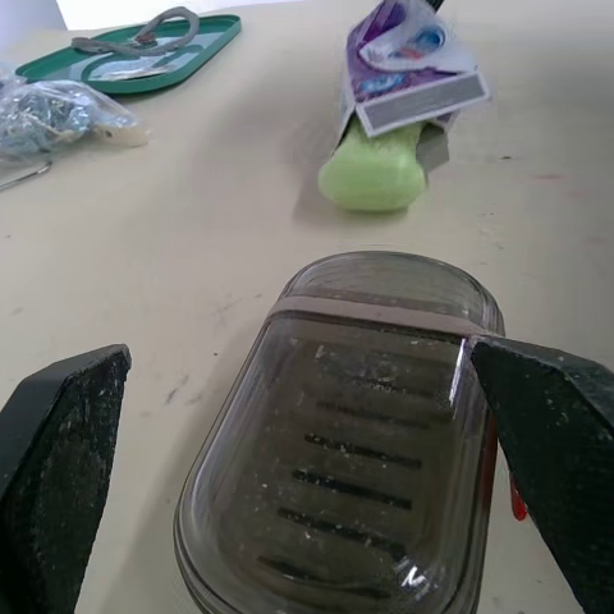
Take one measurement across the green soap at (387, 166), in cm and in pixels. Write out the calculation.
Actual size ≈ 4.1 cm
Edge pixels: (329, 162), (422, 169)
Size in pixels = √((422 − 329)² + (169 − 162)²) = 93 px
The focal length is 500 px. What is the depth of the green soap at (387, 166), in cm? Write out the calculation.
Distance from the camera = focal length × actual size / size in pixels = 500 × 4.1 / 93 = 22.0 cm
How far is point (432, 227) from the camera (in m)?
0.222
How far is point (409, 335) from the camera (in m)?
0.129
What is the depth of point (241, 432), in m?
0.122
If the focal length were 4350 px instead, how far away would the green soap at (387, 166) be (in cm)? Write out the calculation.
Distance from the camera = focal length × actual size / size in pixels = 4350 × 4.1 / 93 = 191.8 cm
